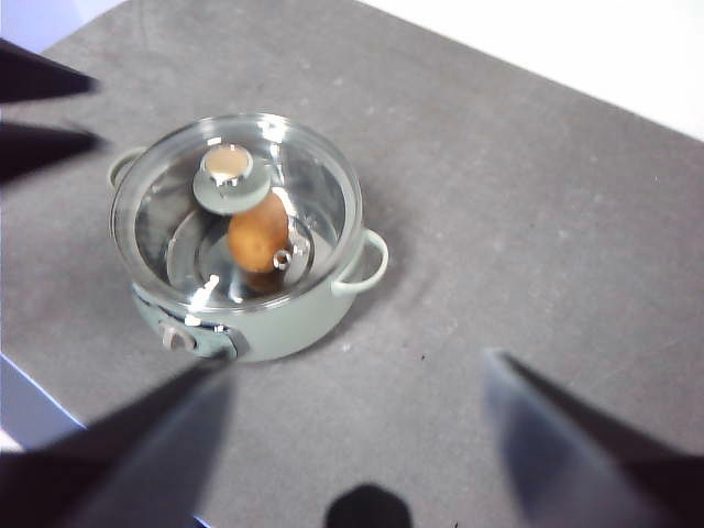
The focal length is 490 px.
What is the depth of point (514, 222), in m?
0.650
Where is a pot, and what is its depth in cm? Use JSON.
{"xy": [287, 331], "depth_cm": 47.4}
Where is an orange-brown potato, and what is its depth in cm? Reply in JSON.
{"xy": [259, 235], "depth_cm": 50.2}
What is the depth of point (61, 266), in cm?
59.7
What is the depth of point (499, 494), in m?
0.480
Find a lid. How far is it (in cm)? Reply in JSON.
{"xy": [320, 187], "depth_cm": 54.1}
